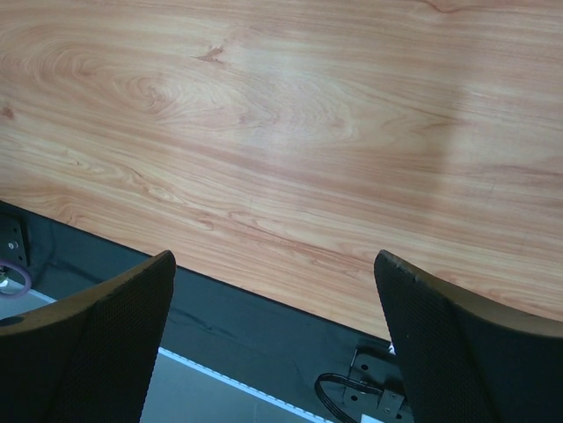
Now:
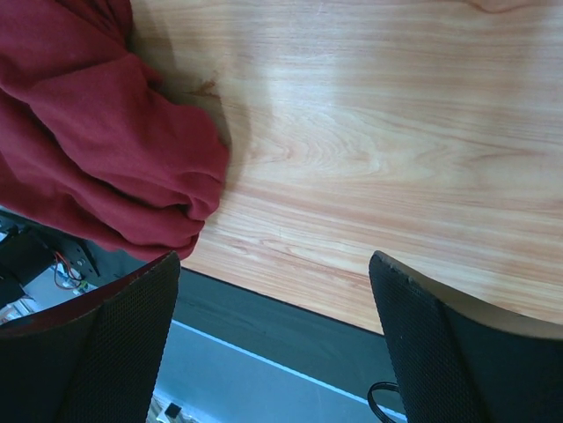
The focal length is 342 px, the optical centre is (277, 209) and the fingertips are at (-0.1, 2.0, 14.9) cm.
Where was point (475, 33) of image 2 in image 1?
[431, 25]
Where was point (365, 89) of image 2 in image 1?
[349, 63]
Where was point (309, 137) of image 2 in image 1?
[296, 103]
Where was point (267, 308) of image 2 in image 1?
[217, 297]
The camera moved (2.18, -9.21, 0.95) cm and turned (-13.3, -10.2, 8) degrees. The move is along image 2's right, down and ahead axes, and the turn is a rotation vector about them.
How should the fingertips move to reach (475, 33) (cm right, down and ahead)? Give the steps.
In image 1: (431, 25)
Lens distortion: small
With the camera's turn undone = (431, 25) rotated by (13.3, 10.2, -8) degrees = (509, -158)
Parallax in y = -158 - 33 = -191 px
Pixels from centre = -158 - 209 = -367 px
Depth = (focal length * move down - pixels from centre * move ahead) / parallax = (342 * (-9.21) - (-367) * 0.95) / (-191) = (-3149.82 - (-348.65)) / (-191) = -2801.17 / (-191) = 14.7 cm
Right of the camera ~ 8.7 cm
Down from the camera ~ -7.7 cm
Offset = (right, down, depth) - fingertips = (8.7, -7.7, 14.7) - (-0.1, 2.0, 14.9) = (8.8, -9.7, -0.2) cm
Between the fingers? no
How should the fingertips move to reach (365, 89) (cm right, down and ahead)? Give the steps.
In image 1: (349, 63)
Lens distortion: small
With the camera's turn undone = (349, 63) rotated by (13.3, 10.2, -8) degrees = (400, -71)
Parallax in y = -71 - 89 = -160 px
Pixels from centre = -71 - 209 = -280 px
Depth = (focal length * move down - pixels from centre * move ahead) / parallax = (342 * (-9.21) - (-280) * 0.95) / (-160) = (-3149.82 - (-266)) / (-160) = -2883.82 / (-160) = 18.0 cm
Right of the camera = (x - centre x) * depth / focal length = (365 - 277) * 18.0 / 342 = 4.6 cm
Down from the camera = (y - centre y) * depth / focal length = (89 - 209) * 18.0 / 342 = -6.3 cm
Offset = (right, down, depth) - fingertips = (4.6, -6.3, 18.0) - (-0.1, 2.0, 14.9) = (4.7, -8.3, 3.1) cm
Between the fingers? no
